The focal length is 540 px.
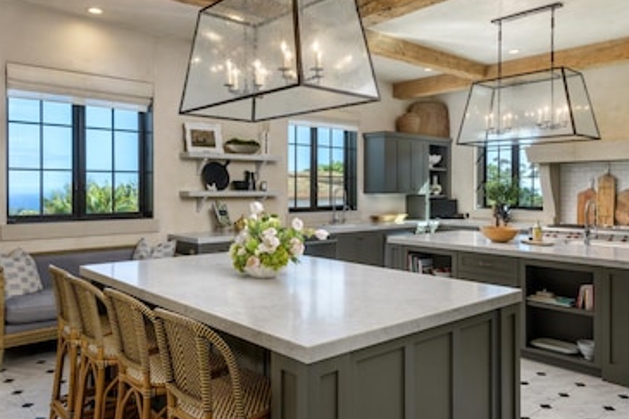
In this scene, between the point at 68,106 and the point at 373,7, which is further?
the point at 68,106

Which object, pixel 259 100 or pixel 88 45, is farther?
pixel 88 45

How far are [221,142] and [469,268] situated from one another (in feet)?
10.1

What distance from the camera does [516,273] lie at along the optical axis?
4.53 metres

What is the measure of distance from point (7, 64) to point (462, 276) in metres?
4.46

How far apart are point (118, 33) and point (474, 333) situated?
4640mm

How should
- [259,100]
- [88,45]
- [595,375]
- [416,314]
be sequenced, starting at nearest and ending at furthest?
[416,314] < [259,100] < [595,375] < [88,45]

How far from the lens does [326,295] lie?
8.51ft

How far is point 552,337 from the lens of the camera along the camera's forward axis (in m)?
4.65

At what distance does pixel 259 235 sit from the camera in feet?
9.95

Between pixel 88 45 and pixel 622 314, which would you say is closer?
pixel 622 314

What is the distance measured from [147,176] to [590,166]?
5726 millimetres

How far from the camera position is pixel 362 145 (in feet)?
26.8

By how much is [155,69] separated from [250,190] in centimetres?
171

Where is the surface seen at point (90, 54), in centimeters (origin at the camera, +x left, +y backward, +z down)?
(219, -522, -152)

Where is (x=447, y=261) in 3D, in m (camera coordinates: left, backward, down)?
(-1.29, -5.29, 0.50)

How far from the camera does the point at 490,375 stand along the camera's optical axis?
100 inches

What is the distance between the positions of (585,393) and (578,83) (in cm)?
264

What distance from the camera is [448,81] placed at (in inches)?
306

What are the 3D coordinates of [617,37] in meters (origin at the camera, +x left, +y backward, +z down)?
(-3.31, -5.84, -1.88)

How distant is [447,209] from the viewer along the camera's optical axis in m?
8.68

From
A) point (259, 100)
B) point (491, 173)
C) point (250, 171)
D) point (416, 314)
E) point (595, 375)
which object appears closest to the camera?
point (416, 314)

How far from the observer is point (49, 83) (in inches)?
195
